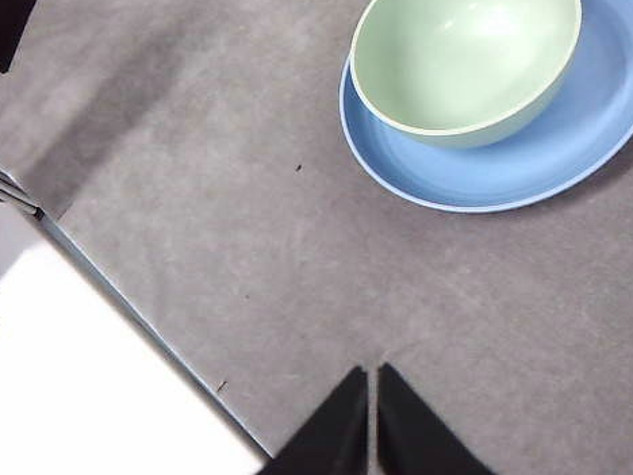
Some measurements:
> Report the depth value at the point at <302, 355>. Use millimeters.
about 384 mm
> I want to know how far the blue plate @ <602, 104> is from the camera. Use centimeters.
about 35.8 cm
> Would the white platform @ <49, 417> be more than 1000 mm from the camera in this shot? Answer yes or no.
no
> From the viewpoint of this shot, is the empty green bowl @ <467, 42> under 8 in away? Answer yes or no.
no
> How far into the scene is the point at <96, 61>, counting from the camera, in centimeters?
about 58.2 cm
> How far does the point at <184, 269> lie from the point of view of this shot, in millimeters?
about 448 mm
